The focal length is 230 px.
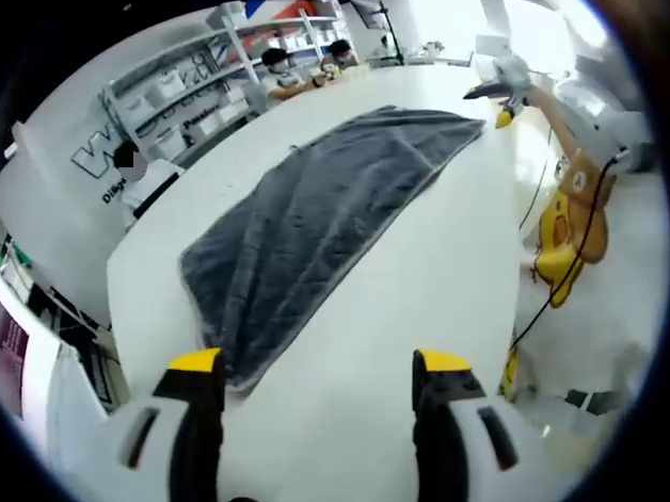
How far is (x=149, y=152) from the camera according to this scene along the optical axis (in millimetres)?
1441

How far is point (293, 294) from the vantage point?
0.247 metres

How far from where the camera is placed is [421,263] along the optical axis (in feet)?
0.785

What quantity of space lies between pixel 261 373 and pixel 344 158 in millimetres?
385

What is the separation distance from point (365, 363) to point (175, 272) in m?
0.389

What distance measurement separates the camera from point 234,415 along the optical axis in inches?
6.86

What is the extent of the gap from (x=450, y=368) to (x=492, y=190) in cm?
30.9

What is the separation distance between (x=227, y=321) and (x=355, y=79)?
5.466ft

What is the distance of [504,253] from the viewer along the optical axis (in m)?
0.211

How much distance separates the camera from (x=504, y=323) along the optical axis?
0.165 metres

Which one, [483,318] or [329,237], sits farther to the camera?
[329,237]

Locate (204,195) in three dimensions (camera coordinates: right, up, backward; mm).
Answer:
(-371, 159, -551)

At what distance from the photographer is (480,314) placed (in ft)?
0.593

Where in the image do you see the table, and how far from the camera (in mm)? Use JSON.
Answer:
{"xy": [419, 304], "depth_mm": 210}

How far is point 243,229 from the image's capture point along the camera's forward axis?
0.340 m

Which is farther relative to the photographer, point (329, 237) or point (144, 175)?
point (144, 175)

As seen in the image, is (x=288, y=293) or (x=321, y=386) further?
(x=288, y=293)

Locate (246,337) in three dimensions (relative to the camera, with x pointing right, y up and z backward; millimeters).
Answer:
(-99, -98, -227)

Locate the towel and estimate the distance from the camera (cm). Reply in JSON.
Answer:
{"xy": [313, 224], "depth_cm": 30.9}
